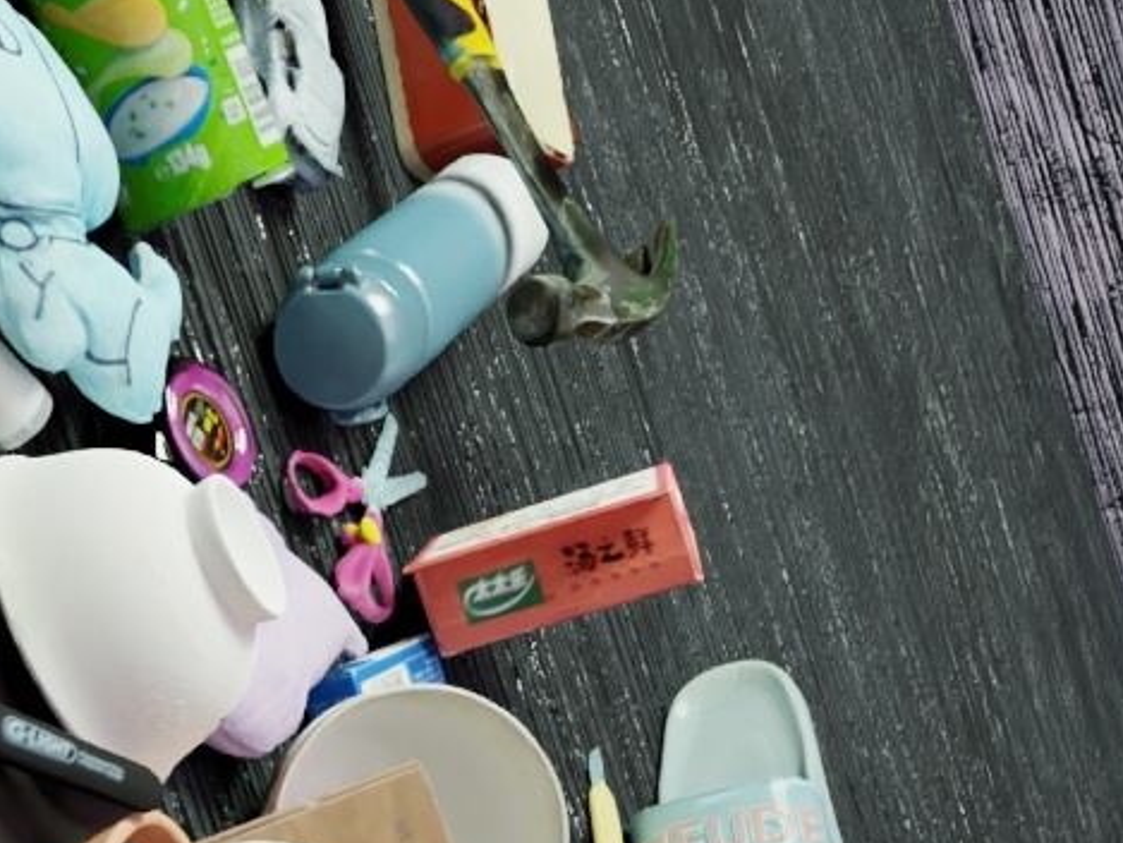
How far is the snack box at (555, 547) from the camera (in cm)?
92.9
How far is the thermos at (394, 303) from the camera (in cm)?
97.4
